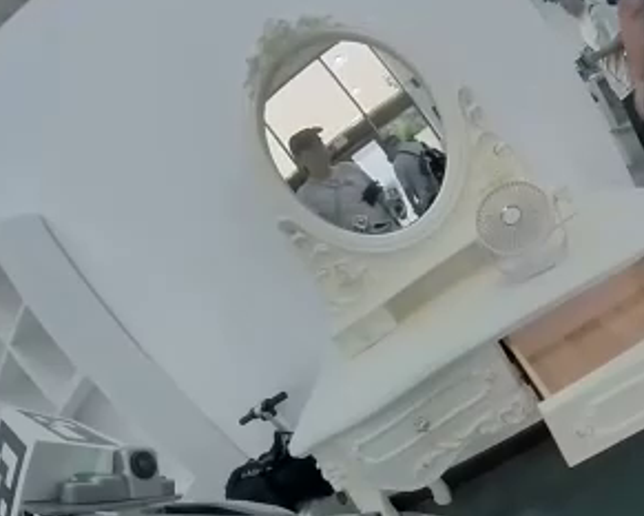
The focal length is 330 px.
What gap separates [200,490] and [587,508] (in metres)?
1.287

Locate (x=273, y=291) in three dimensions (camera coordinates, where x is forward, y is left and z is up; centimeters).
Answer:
(105.2, 15.1, -9.9)

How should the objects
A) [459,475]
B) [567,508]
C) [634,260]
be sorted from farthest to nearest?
[459,475]
[567,508]
[634,260]

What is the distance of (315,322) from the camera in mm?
1029

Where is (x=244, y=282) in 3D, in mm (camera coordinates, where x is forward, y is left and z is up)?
(1075, 244, -71)

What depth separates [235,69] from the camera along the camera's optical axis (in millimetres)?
993

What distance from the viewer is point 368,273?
96.4 centimetres

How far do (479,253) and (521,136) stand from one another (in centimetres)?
35.9

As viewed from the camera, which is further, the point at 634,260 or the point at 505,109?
the point at 505,109

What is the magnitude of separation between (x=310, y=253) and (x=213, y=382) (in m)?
0.616

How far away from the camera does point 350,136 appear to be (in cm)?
96.5

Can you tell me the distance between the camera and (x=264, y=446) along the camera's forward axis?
1165 mm

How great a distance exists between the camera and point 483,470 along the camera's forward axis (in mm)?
1026

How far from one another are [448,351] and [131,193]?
1.116 metres

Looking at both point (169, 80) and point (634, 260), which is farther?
point (169, 80)

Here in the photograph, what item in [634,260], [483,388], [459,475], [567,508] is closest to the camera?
[634,260]

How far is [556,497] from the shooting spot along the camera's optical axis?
70.9 centimetres

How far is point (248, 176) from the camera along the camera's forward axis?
1.024m

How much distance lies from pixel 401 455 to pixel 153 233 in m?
1.030

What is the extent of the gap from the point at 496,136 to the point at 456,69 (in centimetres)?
21.0

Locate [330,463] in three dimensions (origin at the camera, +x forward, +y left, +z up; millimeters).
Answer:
(647, -5, -449)

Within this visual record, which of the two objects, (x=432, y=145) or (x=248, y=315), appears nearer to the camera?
(x=432, y=145)

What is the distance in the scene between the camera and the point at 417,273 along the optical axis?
0.840m
